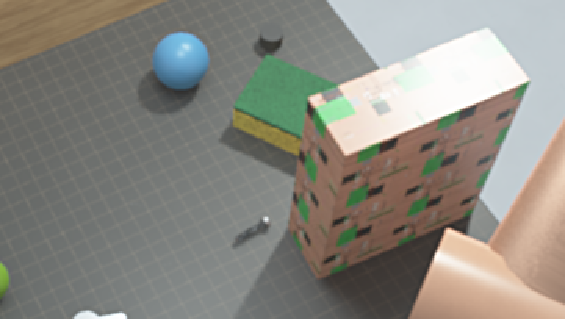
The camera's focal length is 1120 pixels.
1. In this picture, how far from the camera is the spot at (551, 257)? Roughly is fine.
Roughly 494 millimetres.
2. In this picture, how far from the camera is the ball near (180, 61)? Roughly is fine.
Roughly 1104 millimetres.
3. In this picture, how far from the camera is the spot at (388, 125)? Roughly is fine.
Roughly 881 millimetres.
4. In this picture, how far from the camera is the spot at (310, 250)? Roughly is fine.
Roughly 1034 millimetres.
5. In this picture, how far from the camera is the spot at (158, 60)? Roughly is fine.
Roughly 1112 millimetres.
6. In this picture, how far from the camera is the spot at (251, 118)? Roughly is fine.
Roughly 1101 millimetres.
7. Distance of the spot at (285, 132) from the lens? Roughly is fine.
It's about 1091 millimetres away.
